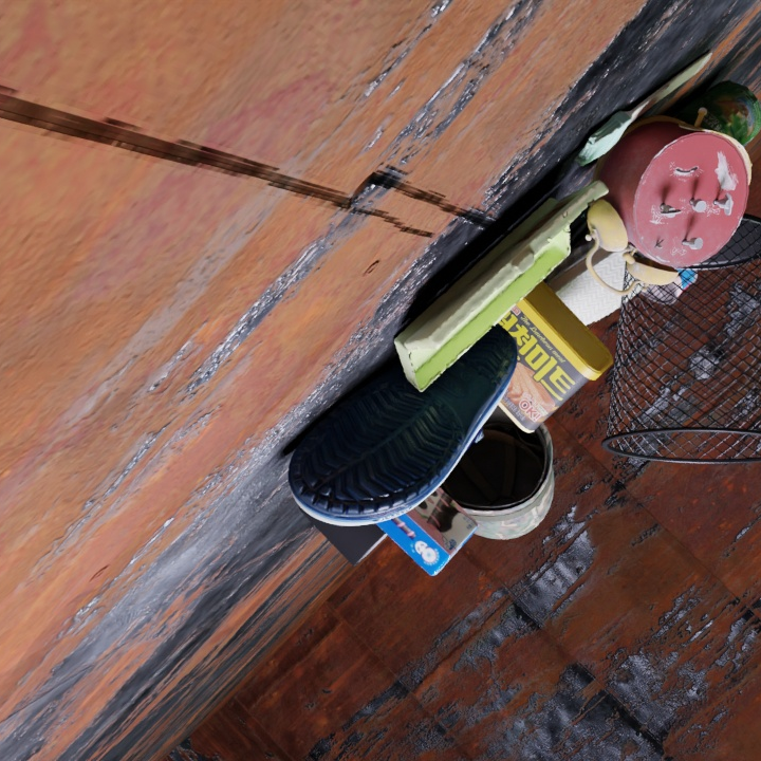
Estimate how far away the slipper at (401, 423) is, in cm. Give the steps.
Opposite edges: (304, 512), (516, 342)
Real size across the line of sight ≈ 23.1 cm
Size in the image = √((516 - 304)² + (512 - 342)²) = 272 px
Focal length ≈ 970 px
Depth = focal length × real size / size in the image = 970 × 23.1 / 272 = 82.4 cm
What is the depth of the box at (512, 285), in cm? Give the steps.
Opposite edges: (403, 370), (604, 184)
Real size across the line of sight ≈ 21.5 cm
Size in the image = √((604 - 403)² + (370 - 184)²) = 274 px
Depth = focal length × real size / size in the image = 970 × 21.5 / 274 = 76.1 cm
